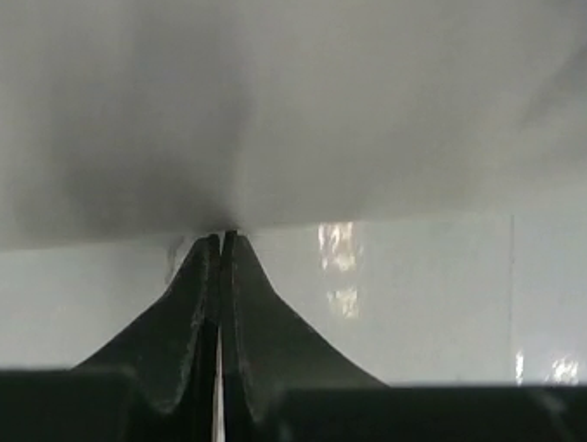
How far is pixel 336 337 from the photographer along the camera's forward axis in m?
0.17

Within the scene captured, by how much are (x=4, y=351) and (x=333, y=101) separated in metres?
0.09

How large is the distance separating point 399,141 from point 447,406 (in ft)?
0.40

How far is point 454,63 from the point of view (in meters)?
0.15

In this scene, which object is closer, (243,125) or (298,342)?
(298,342)

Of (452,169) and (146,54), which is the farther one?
(452,169)

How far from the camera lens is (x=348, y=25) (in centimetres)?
13.9

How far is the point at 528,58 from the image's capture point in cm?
14.8

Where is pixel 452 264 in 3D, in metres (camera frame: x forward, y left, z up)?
(0.168, -0.038, -0.010)

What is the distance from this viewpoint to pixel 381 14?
5.50 inches

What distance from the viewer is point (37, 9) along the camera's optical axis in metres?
0.12

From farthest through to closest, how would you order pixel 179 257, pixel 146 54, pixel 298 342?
pixel 179 257, pixel 146 54, pixel 298 342

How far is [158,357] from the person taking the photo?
0.08m

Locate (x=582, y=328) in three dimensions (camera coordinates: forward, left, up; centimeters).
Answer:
(18.4, -7.4, -2.7)

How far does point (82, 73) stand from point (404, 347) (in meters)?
0.10

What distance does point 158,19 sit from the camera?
0.428 feet

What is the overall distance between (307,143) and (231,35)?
1.13 inches

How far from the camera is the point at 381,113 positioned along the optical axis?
14.8cm

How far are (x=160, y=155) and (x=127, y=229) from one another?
0.02 meters

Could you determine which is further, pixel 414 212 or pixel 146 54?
pixel 414 212

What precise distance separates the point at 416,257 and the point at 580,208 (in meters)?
0.04

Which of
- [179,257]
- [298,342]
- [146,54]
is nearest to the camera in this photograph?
[298,342]

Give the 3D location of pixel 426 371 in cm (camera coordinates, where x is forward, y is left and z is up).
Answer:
(17.9, -3.3, -3.8)
